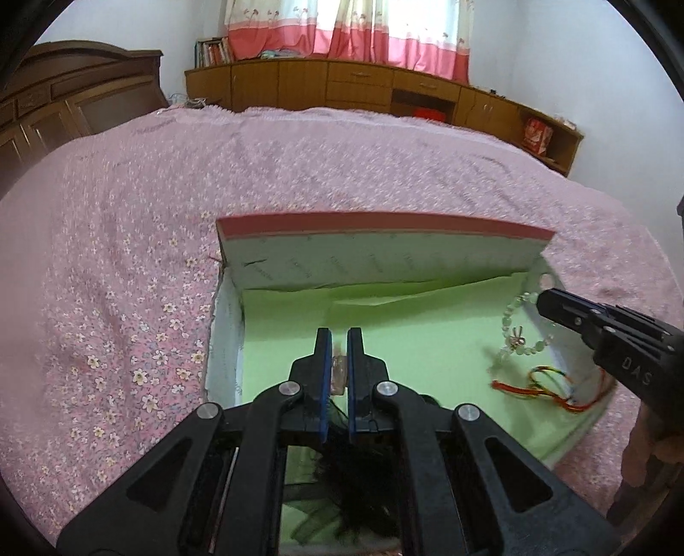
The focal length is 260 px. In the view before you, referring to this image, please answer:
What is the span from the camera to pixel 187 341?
0.163m

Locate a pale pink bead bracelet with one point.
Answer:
(340,372)

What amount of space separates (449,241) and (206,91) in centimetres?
219.0

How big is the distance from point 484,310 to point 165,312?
0.269m

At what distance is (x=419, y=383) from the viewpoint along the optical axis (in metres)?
0.162

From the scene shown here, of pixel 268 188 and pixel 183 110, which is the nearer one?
pixel 268 188

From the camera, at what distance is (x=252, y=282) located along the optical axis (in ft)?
0.567

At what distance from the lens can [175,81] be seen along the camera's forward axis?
4.129ft

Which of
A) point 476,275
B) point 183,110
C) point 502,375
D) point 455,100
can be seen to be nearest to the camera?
point 502,375

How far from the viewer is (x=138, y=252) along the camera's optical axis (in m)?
0.226

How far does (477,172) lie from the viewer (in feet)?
1.314

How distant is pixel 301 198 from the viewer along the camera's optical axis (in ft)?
0.980

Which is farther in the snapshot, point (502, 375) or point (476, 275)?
point (476, 275)

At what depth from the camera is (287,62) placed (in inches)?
57.05

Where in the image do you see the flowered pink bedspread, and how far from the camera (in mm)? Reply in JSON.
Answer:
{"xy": [128, 300], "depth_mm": 177}

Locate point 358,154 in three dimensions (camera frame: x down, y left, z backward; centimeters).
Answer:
(-19.4, -3.5, -39.7)

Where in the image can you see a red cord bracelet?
(541, 390)

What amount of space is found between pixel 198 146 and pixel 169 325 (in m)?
0.392

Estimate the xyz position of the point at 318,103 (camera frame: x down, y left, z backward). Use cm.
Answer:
(-128.7, 14.3, -169.9)

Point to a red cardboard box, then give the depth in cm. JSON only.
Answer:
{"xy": [385, 227], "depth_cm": 15.9}

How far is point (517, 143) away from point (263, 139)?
7.050ft
